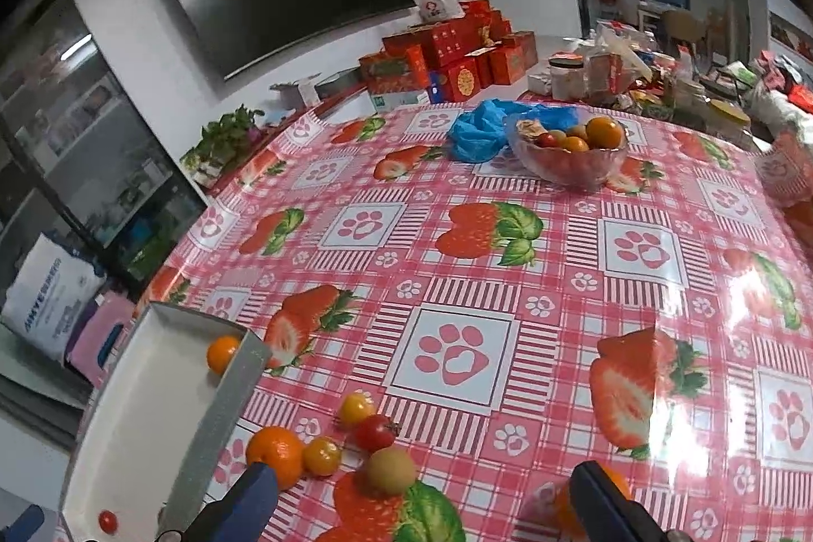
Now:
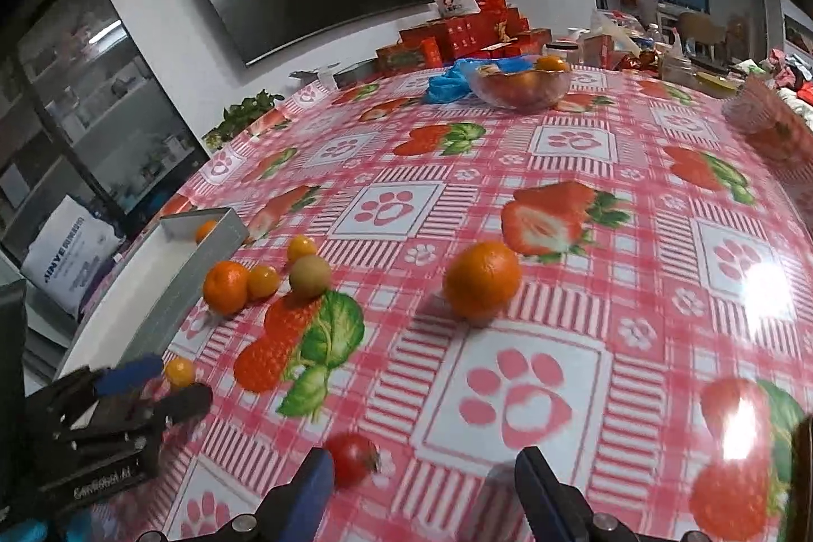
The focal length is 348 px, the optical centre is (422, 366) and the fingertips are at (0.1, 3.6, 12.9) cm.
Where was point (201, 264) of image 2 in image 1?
[228, 401]
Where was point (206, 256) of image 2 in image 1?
[232, 392]
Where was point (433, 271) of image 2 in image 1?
[529, 466]
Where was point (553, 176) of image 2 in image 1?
[633, 318]
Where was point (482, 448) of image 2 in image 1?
out of view
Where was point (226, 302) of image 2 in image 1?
[281, 478]
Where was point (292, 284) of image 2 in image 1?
[368, 472]
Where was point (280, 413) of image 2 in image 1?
out of view
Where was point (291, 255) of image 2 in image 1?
[345, 415]
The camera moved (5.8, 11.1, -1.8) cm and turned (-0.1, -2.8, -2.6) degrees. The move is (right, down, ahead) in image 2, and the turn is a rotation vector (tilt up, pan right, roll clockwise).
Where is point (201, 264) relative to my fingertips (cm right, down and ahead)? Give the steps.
Match in image 1: (228, 401)
Lens distortion: too large to triangulate
Estimated depth ≈ 25.0 cm
Right of the camera ≈ -19.3 cm
Down from the camera ≈ -9.0 cm
From the fingertips = (right, down, depth) - fingertips = (-19.3, -9.0, 25.0) - (0.1, 3.6, 12.9) = (-19.4, -12.6, 12.1) cm
Is that point where the fingertips would close? no
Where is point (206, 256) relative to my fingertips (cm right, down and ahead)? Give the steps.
Match in image 1: (232, 392)
Lens distortion: too large to triangulate
Estimated depth ≈ 25.1 cm
Right of the camera ≈ -18.9 cm
Down from the camera ≈ -9.6 cm
From the fingertips = (right, down, depth) - fingertips = (-18.9, -9.6, 25.1) - (0.1, 3.6, 12.9) = (-19.0, -13.2, 12.2) cm
Is that point where the fingertips would close? no
